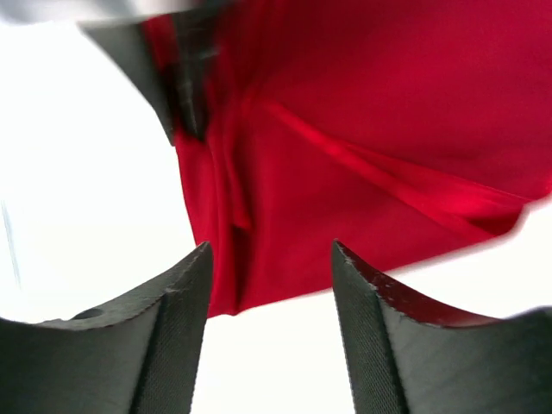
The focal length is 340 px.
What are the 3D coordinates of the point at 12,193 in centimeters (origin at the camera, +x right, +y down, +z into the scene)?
(-20.5, -1.1, 26.1)

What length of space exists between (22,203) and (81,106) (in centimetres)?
8.9

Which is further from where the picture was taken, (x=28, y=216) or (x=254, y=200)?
(x=28, y=216)

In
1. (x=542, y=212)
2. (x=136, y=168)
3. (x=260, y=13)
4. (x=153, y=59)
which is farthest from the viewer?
(x=136, y=168)

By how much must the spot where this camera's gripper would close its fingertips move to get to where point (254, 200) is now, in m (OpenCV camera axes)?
(-0.011, -0.025, 0.069)

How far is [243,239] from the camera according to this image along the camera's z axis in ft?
0.711

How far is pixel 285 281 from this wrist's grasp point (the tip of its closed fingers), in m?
0.072

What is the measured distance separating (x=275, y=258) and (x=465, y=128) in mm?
137

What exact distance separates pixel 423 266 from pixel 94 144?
0.789 feet

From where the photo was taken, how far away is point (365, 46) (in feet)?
0.671

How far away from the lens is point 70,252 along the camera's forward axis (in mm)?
251

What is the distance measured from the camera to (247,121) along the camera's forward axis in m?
0.222

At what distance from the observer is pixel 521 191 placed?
0.621 ft

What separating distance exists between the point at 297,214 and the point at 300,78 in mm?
86

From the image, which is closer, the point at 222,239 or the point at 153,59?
the point at 153,59

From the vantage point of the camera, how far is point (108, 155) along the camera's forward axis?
244 millimetres

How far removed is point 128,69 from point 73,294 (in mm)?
183

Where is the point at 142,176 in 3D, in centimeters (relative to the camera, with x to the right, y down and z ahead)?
(-9.3, -2.2, 23.8)

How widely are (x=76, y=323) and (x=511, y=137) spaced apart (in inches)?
8.78

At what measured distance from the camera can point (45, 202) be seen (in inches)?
10.05

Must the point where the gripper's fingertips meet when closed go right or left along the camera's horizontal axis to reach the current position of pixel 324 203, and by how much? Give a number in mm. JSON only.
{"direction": "right", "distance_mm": 33}

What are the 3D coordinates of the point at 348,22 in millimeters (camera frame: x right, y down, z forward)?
(46, -113, 205)

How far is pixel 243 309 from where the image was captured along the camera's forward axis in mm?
221

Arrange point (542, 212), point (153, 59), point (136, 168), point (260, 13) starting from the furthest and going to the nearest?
point (136, 168), point (260, 13), point (542, 212), point (153, 59)

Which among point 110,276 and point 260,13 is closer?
point 260,13

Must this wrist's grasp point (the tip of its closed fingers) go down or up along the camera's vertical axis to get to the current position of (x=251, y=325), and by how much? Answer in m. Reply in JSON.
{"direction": "down", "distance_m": 0.057}

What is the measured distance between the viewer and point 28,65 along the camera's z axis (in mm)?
258
